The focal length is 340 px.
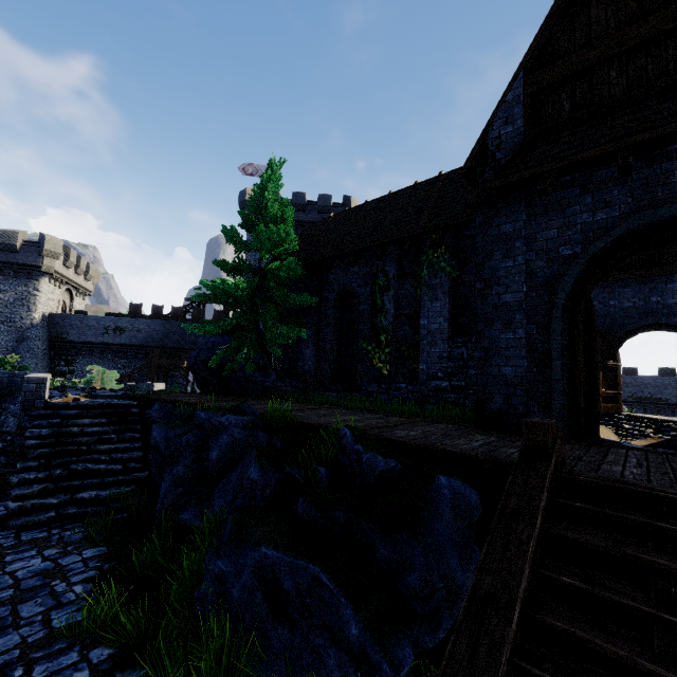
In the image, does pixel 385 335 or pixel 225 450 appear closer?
pixel 225 450

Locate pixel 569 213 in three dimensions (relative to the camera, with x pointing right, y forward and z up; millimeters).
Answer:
(4366, 6395, 2368)

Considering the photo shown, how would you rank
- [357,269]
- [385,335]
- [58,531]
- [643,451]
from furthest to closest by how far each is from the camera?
[357,269] > [385,335] > [58,531] > [643,451]

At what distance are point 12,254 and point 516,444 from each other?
40.7m

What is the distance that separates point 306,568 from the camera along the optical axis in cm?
327

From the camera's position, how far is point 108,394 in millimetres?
11516

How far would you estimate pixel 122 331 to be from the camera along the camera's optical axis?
3259 centimetres

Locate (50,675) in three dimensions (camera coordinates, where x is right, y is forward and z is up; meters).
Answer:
(-2.78, 3.27, -3.25)

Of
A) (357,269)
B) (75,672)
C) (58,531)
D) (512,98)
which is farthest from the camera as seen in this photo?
(357,269)

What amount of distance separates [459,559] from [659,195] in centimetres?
649

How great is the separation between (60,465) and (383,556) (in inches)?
297

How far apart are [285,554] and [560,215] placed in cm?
729

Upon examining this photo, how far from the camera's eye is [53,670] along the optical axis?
332cm

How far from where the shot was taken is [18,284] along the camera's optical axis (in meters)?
30.0

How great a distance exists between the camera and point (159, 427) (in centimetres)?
724

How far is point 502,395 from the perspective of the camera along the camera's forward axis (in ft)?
22.2

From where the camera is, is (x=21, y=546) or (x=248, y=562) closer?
(x=248, y=562)

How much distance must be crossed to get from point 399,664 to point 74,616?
12.9 ft

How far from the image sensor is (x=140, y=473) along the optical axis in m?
7.82

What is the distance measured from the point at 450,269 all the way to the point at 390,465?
26.7ft

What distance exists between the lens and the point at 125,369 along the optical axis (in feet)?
107

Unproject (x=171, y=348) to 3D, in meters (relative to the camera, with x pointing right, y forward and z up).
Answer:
(-16.33, 33.19, -0.99)

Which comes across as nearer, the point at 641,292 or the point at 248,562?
the point at 248,562
